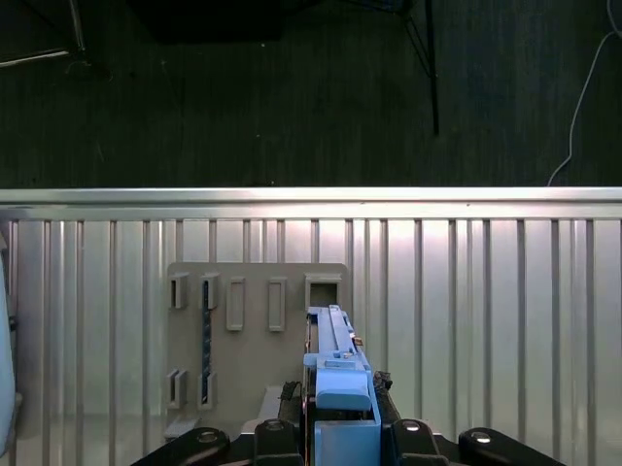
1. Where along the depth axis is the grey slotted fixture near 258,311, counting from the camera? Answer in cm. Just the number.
43.4
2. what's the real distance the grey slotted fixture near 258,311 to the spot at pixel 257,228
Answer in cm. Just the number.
9.4
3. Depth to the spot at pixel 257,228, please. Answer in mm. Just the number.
447
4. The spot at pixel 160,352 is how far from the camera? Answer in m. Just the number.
0.446
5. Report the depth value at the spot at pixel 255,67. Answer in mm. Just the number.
1273
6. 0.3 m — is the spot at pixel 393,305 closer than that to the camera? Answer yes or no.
No
